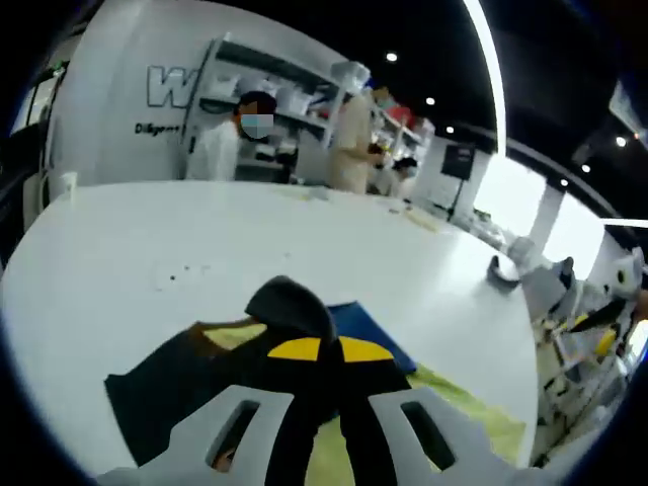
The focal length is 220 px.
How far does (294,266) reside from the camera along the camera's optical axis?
0.20 meters

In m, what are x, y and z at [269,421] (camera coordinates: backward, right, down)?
(-0.044, -0.017, 0.049)

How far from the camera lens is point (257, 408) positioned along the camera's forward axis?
50 millimetres

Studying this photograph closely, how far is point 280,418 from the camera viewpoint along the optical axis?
0.148 ft

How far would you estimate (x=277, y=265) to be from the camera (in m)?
0.20

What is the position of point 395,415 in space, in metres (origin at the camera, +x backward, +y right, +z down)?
(-0.046, 0.019, 0.049)

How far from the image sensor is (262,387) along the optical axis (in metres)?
0.06

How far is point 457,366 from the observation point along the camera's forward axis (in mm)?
125

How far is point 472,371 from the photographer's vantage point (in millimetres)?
120

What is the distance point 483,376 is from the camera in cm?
11.5

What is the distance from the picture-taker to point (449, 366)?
0.13m
